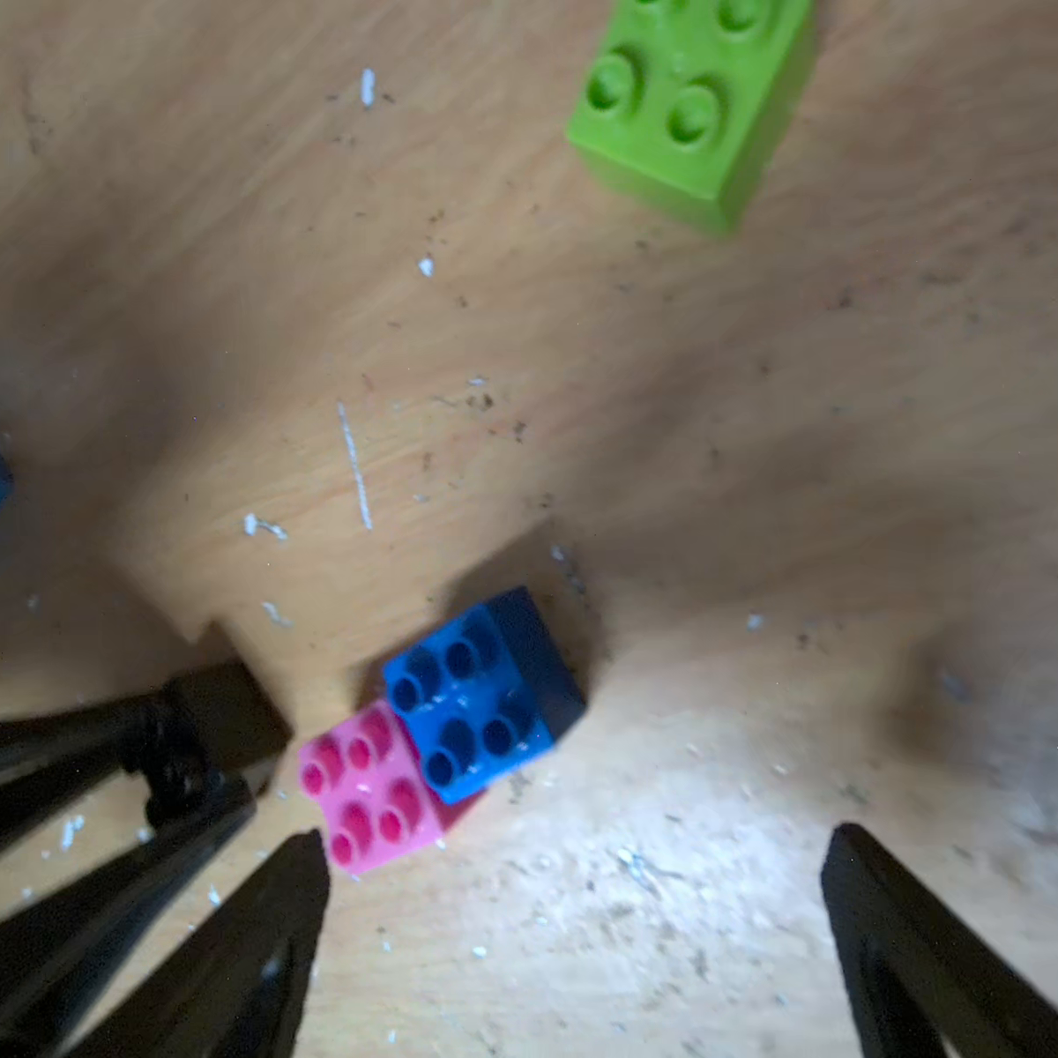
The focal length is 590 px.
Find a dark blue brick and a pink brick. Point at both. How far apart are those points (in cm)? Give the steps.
Dark blue brick: at (488, 699), depth ≈ 12.2 cm
Pink brick: at (358, 765), depth ≈ 13.8 cm
Offset in the image plane ≈ 3.7 cm
Depth offset = 13.8 − 12.2 = 1.6 cm
Straight-line distance = √(offset in the image plane² + depth offset²) = √(3.7² + 1.6²) = 4.0 cm
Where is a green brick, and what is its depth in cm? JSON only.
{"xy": [699, 71], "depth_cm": 9.7}
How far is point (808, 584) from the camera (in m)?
0.11
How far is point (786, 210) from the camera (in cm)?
11.1
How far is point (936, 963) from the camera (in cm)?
6.9
